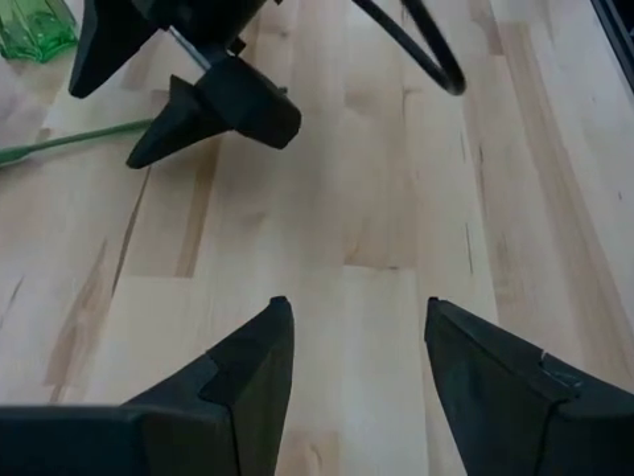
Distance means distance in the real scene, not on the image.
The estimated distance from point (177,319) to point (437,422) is 0.149 metres.
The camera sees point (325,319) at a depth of 0.241 metres.
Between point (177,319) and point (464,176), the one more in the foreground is point (177,319).
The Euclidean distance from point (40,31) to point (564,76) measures 0.420 metres.
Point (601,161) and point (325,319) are 0.231 metres apart.
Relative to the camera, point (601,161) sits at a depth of 0.302 metres.
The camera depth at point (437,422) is 0.214 metres.
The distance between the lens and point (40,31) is 0.334 metres.
